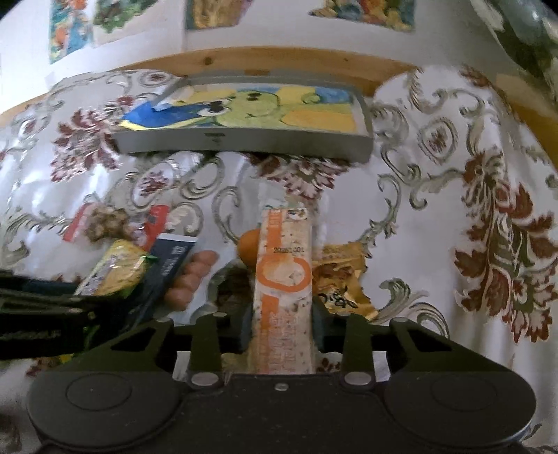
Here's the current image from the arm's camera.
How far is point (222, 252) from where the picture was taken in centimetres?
about 23.3 centimetres

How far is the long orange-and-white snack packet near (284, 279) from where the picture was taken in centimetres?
about 14.0 centimetres

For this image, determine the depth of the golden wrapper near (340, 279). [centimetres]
about 20.5 centimetres

